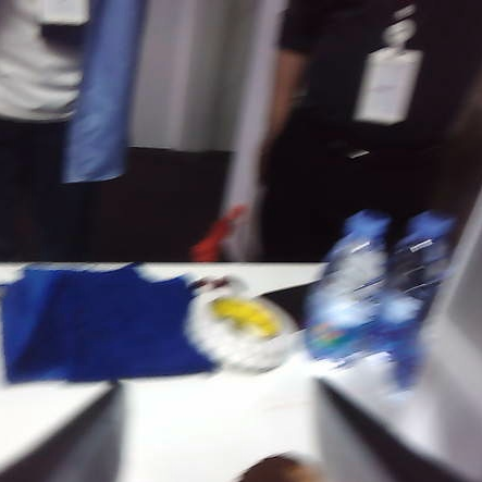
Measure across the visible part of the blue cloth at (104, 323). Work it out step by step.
True size ~ 18.5 cm
Opposite edges: (2, 325), (184, 322)
Apparent size = sqrt((184 - 2)**2 + (325 - 322)**2) = 182 px
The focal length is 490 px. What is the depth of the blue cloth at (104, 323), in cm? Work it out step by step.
Depth = focal length * true size / apparent size = 490 * 18.5 / 182 = 49.8 cm
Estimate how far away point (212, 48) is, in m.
3.187
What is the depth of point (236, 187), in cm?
223.5
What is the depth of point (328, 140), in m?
0.942
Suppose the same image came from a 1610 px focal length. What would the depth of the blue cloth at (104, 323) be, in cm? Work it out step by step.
Depth = focal length * true size / apparent size = 1610 * 18.5 / 182 = 163.7 cm
